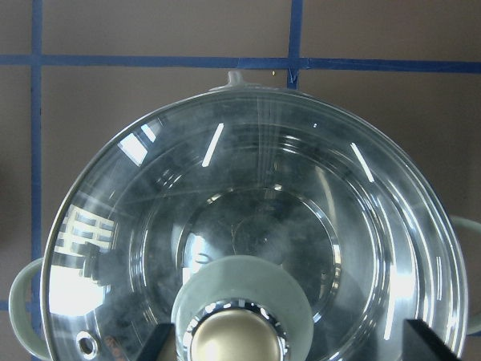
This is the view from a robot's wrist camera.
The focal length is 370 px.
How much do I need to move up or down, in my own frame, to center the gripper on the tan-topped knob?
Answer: 0.4 centimeters down.
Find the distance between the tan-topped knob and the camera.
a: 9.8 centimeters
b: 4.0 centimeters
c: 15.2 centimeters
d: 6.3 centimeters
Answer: c
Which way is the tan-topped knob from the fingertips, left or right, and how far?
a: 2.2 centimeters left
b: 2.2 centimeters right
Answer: a
